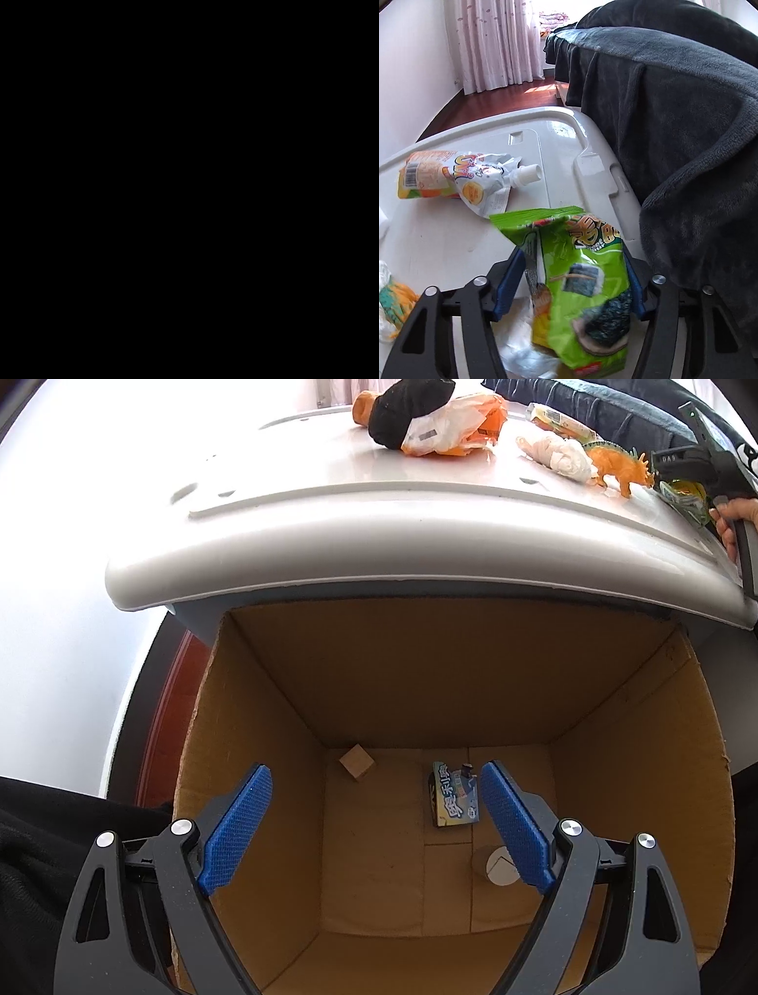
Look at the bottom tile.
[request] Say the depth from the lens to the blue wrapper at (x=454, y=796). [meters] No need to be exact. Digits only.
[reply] 0.35
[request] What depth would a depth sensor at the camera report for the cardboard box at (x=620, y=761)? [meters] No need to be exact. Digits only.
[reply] 0.24
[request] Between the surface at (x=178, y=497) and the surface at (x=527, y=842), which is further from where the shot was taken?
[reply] surface at (x=178, y=497)
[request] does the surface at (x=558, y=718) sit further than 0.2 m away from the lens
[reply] Yes
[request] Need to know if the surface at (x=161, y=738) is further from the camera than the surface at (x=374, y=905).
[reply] Yes
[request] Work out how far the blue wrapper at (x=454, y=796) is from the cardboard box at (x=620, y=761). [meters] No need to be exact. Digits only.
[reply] 0.21
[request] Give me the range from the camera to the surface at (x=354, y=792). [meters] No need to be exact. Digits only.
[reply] 0.39
